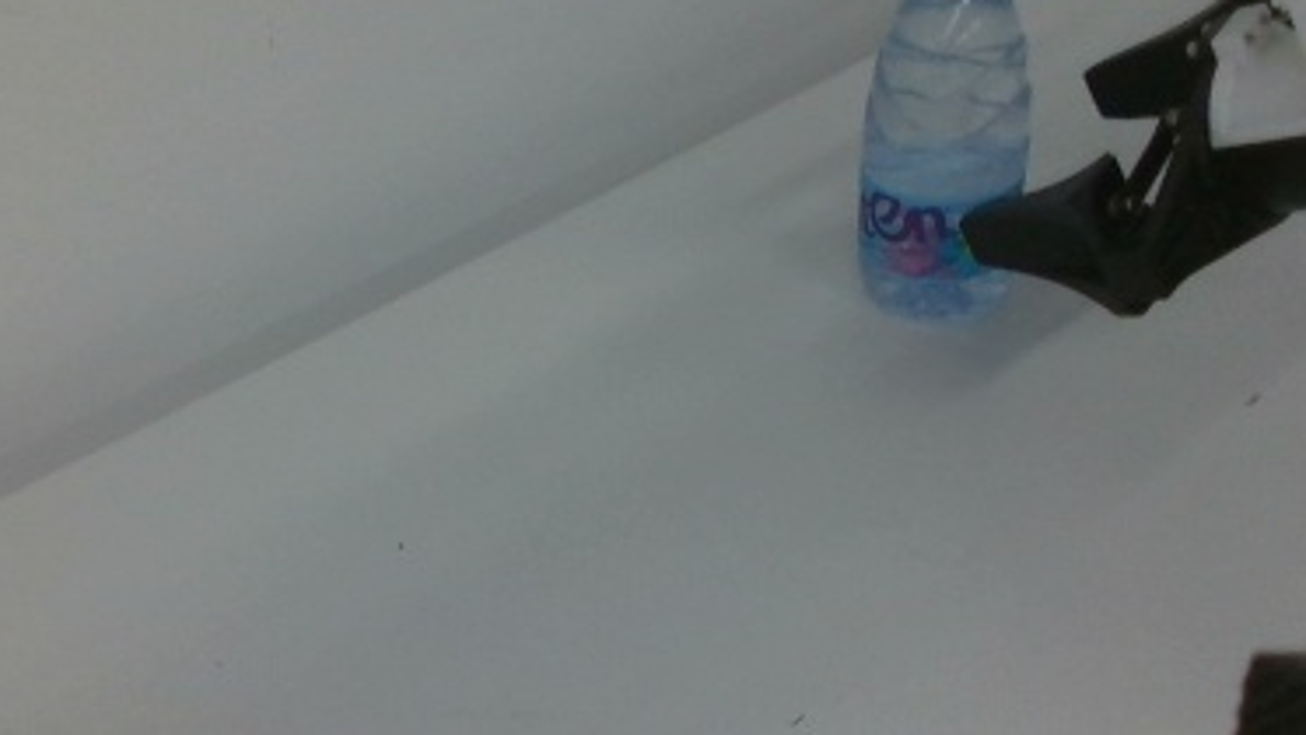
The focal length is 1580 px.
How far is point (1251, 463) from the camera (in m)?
0.58
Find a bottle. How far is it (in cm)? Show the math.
Location: (947, 99)
Edge pixels: (868, 108), (1026, 115)
Size in the image = √((1026 − 868)² + (115 − 108)²) = 158 px
True size ≈ 6.0 cm
Depth = focal length × true size / size in the image = 1580 × 6.0 / 158 = 60.0 cm
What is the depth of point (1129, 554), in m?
0.55
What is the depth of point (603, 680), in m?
0.54
